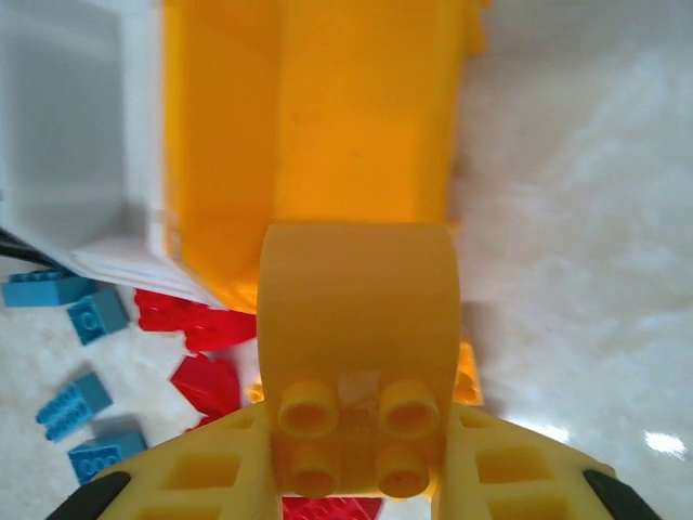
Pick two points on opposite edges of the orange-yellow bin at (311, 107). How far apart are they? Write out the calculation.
Physical size ≈ 13.1 cm
Opposite edges: (166, 156), (449, 156)
Size in the image = 449 − 166 = 283 px
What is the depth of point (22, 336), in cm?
37.6
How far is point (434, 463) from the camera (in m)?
0.077
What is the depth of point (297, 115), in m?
0.236
